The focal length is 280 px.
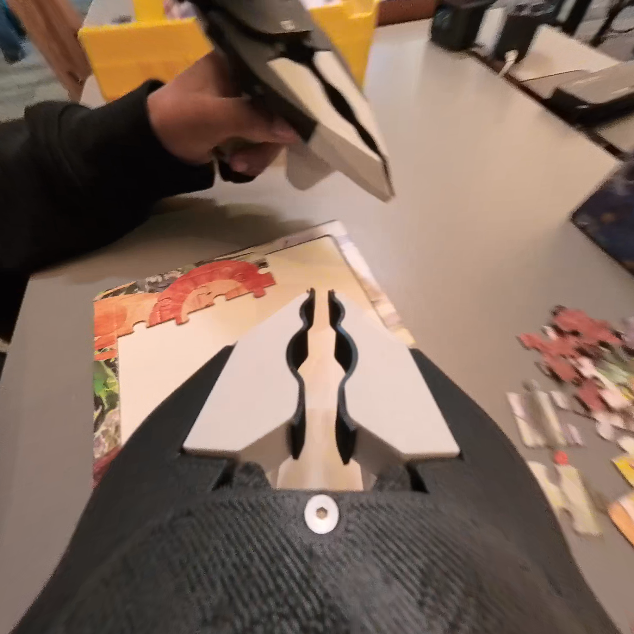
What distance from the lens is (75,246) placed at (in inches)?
9.94

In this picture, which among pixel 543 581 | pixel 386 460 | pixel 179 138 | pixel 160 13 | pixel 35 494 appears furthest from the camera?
pixel 160 13

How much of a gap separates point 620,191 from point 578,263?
5.9 centimetres

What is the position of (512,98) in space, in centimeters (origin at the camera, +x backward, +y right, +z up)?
(-36.5, 25.5, 28.4)

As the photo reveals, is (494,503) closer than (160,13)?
Yes

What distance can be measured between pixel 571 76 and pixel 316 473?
0.594 m

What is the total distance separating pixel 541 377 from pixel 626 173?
0.566ft

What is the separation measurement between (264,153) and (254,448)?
22.3 centimetres

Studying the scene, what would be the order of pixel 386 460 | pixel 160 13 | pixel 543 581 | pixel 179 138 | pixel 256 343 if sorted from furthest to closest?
1. pixel 160 13
2. pixel 179 138
3. pixel 256 343
4. pixel 386 460
5. pixel 543 581

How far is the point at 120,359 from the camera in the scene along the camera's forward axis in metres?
0.208

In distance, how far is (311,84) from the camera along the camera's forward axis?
0.549ft

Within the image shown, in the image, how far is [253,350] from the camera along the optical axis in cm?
9.3

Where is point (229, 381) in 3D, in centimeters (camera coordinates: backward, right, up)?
(-8.2, -2.5, -1.9)

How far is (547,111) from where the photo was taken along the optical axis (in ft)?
1.132

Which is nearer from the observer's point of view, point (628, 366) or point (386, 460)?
point (386, 460)

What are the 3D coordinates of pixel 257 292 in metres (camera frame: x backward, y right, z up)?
(-0.230, -0.048, 0.019)

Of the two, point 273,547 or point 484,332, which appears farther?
point 484,332

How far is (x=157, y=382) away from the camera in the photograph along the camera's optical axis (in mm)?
197

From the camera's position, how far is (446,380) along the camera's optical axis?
81 mm

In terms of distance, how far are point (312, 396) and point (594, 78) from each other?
505 mm

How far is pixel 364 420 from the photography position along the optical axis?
0.070 meters

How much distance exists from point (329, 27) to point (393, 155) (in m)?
0.131

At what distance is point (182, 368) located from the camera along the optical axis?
201 millimetres
